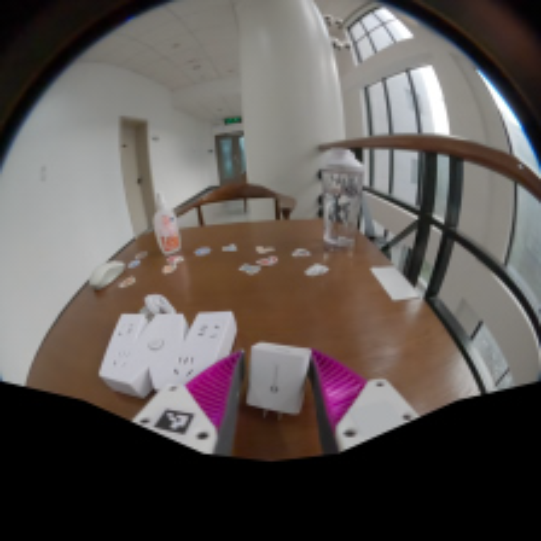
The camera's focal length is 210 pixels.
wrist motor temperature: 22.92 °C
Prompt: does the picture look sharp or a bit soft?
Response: a bit soft and low-res

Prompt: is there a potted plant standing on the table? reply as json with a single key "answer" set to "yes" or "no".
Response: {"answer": "no"}

Prompt: Can you tell how far point (201, 419) is from the camera? Roughly is fine.
Response: 7 centimetres.

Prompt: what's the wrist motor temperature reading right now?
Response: the wrist motor temperature is 22.92 °c.

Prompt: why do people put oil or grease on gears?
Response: it cuts down friction and wear so the gears run smoothly and last longer.

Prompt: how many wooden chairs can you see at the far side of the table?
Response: just one

